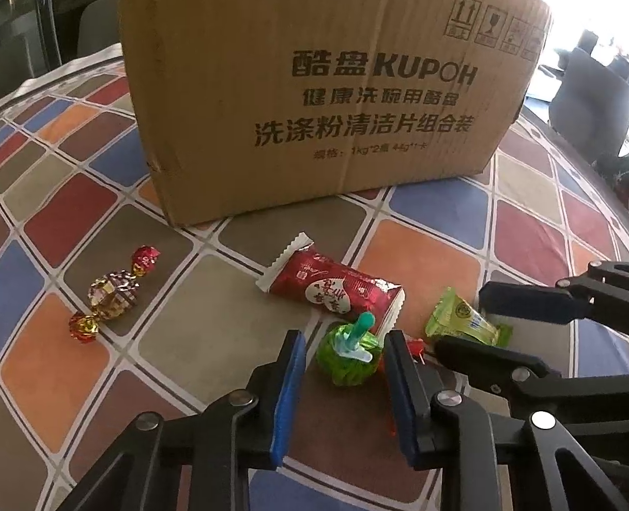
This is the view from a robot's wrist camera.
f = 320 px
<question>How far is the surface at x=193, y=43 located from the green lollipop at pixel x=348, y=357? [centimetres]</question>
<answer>Around 13.2 centimetres, point to point.</answer>
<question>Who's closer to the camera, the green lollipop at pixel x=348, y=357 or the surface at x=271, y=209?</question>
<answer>The nearer one is the green lollipop at pixel x=348, y=357.</answer>
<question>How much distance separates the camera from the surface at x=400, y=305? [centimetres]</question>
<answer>About 15.0 centimetres from the camera.</answer>
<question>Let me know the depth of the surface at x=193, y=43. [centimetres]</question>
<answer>That's 9.1 centimetres.</answer>
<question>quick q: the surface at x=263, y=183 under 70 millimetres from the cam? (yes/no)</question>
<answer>no</answer>
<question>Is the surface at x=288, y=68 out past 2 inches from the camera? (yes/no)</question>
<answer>yes</answer>
